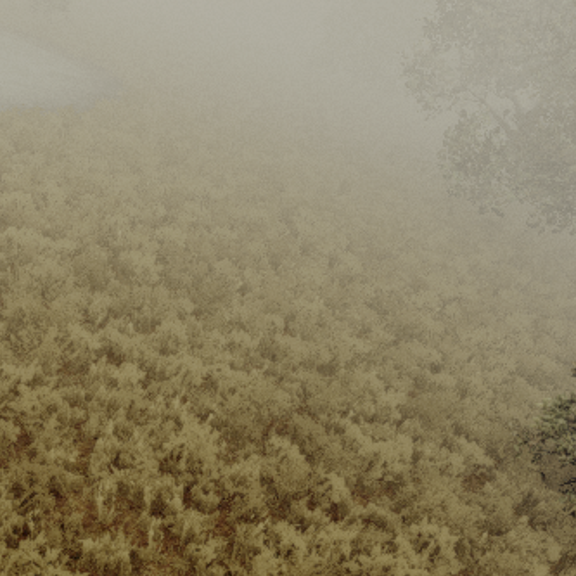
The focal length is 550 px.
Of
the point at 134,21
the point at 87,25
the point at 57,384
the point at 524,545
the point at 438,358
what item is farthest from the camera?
the point at 134,21

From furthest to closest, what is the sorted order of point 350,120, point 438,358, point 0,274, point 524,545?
point 350,120 > point 438,358 > point 0,274 > point 524,545

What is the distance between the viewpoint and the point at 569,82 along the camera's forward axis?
72.0ft

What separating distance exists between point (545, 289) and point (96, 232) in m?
13.8

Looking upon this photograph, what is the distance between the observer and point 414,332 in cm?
1214

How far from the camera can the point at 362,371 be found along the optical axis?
997 centimetres

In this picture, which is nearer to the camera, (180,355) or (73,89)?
(180,355)

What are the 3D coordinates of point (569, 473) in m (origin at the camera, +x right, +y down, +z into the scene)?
(4.42, 3.02, 9.32)

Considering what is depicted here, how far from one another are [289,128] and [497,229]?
10329mm

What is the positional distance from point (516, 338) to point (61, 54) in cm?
2315

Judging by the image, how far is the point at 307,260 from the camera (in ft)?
45.1

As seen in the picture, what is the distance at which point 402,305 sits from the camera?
13773 millimetres

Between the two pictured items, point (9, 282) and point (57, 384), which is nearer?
point (57, 384)

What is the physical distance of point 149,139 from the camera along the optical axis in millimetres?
17552

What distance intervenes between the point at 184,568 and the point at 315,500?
2183 millimetres

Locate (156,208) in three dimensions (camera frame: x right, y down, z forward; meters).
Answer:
(-2.97, -1.72, 12.32)

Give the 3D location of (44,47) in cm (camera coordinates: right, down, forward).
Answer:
(-1147, -1107, 2599)

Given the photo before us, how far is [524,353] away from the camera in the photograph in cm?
1362

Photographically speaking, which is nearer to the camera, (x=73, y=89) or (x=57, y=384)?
(x=57, y=384)

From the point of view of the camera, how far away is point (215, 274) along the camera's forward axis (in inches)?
456

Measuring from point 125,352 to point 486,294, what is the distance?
11.1 metres
